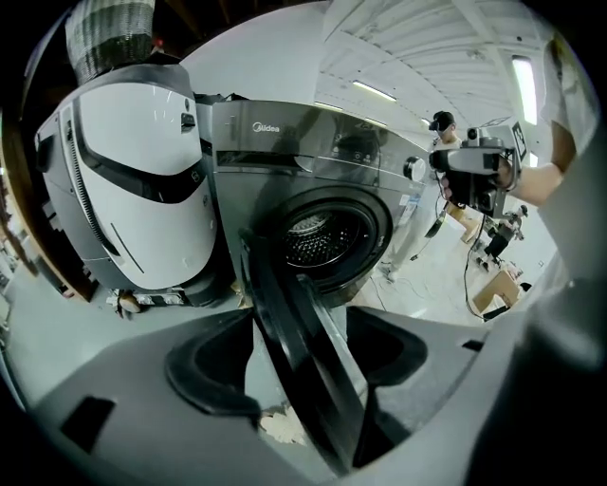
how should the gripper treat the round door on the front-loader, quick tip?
Swing it gently on its hinge
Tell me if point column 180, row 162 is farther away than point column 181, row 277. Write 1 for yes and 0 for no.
0
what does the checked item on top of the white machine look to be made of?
Woven fabric
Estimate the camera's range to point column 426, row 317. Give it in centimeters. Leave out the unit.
109.5
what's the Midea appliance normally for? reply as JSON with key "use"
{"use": "washing clothes"}
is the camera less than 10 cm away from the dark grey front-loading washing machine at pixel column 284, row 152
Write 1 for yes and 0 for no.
0
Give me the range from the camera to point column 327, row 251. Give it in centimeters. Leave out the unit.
65.2
